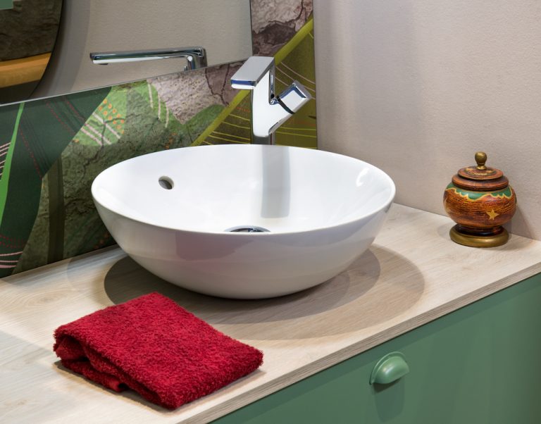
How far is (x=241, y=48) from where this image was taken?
1.56 metres

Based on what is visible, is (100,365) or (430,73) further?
(430,73)

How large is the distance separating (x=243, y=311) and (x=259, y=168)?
0.41 meters

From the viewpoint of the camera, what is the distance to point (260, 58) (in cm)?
134

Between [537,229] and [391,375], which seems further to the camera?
[537,229]

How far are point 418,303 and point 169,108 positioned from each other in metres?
0.66

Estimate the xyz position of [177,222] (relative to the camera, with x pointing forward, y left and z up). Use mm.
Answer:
(1358, 176, -21)

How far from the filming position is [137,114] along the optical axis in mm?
1424

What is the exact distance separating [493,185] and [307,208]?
1.15ft

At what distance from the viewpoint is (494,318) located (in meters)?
1.23

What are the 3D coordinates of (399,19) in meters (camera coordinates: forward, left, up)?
(1.46, -0.26, 0.39)

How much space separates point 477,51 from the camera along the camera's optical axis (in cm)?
133

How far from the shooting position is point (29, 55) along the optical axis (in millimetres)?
1266

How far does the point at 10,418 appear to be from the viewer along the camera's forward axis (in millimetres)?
891

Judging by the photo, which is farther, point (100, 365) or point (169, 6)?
point (169, 6)

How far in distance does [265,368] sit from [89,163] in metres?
0.61

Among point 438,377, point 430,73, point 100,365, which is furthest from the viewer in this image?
point 430,73

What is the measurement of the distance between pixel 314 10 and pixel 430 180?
1.57 ft

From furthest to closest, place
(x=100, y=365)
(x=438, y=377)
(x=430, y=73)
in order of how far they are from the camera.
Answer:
(x=430, y=73) → (x=438, y=377) → (x=100, y=365)

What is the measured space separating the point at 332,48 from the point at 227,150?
37 centimetres

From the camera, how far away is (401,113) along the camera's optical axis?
1.51m

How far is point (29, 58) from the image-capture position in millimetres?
1267

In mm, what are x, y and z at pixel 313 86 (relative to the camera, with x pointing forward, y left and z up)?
(1693, -102, 297)
